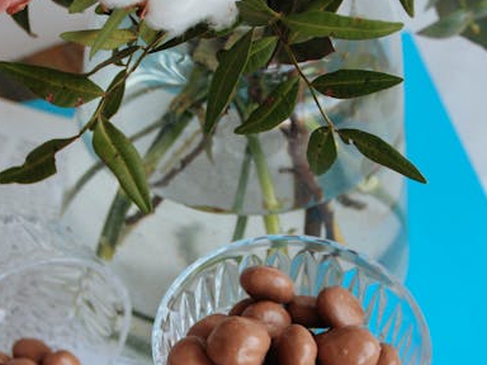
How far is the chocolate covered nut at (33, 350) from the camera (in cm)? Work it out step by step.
Endpoints: (13, 345), (49, 353)
Physical size ≈ 2.3 cm
Apparent size = √((49 − 13)² + (353 − 345)²) = 37 px
Focal length ≈ 1020 px
Depth = focal length × physical size ÷ apparent size = 1020 × 2.3 ÷ 37 = 63.4 cm
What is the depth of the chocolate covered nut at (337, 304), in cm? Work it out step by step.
Endpoints: (316, 306), (361, 306)
Physical size ≈ 2.3 cm
Apparent size = 361 − 316 = 45 px
Depth = focal length × physical size ÷ apparent size = 1020 × 2.3 ÷ 45 = 52.1 cm
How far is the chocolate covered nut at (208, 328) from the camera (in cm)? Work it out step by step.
Endpoints: (187, 334), (226, 315)
Physical size ≈ 2.3 cm
Apparent size = √((226 − 187)² + (334 − 315)²) = 43 px
Depth = focal length × physical size ÷ apparent size = 1020 × 2.3 ÷ 43 = 54.6 cm
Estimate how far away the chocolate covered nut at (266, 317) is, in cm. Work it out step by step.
Endpoints: (250, 302), (285, 329)
Physical size ≈ 2.2 cm
Apparent size = √((285 − 250)² + (329 − 302)²) = 44 px
Depth = focal length × physical size ÷ apparent size = 1020 × 2.2 ÷ 44 = 51.0 cm
